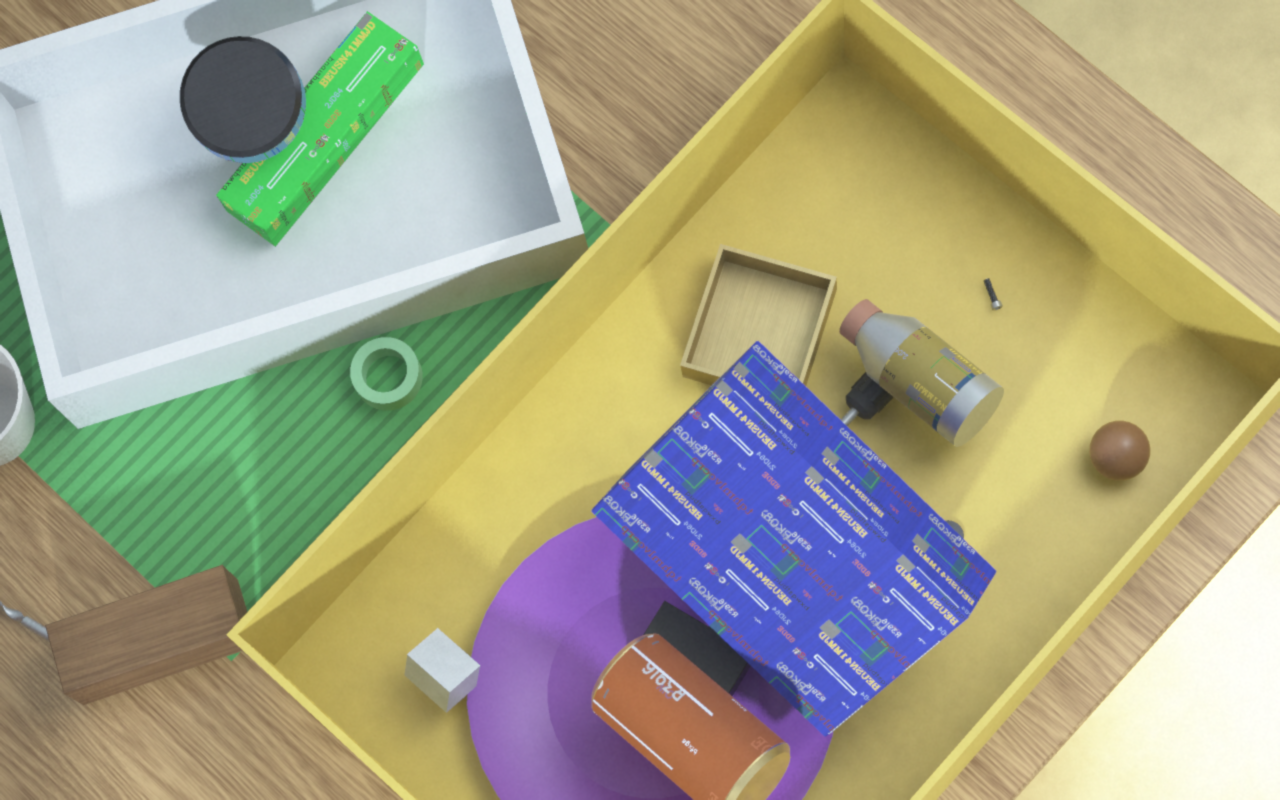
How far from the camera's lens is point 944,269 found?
1.917 m

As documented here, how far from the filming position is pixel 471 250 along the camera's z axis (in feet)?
6.126

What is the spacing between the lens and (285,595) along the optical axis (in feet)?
5.867

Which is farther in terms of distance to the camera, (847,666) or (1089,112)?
(1089,112)

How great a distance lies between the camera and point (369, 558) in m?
1.882

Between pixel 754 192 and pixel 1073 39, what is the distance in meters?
0.813

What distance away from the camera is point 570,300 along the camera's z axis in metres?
1.844

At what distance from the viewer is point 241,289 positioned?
76.71 inches

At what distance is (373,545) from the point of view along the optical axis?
1.869 meters

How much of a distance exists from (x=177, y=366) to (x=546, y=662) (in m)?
0.322

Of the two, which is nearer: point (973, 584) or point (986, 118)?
point (973, 584)

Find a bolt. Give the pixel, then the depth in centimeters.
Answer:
(992,295), 190.3 centimeters

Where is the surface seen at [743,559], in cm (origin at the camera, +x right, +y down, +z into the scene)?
(6.6, 10.1, 174.6)

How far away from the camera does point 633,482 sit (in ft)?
5.758

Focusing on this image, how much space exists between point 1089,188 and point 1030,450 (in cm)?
18.8

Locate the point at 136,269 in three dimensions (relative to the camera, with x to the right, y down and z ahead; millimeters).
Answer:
(-359, -93, 1958)

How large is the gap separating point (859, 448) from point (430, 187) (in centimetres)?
40.7

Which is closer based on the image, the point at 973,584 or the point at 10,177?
the point at 973,584

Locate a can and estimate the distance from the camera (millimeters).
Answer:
[242,99], 1902 millimeters
